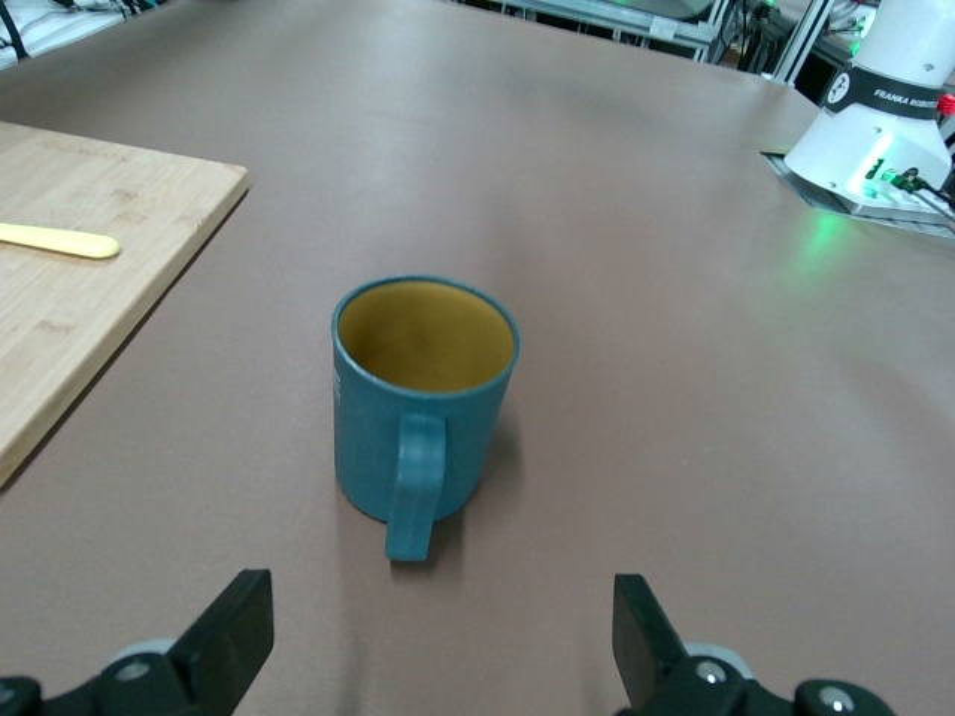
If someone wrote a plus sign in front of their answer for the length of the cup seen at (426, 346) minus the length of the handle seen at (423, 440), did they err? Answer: No
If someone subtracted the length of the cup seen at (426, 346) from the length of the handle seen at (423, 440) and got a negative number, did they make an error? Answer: No
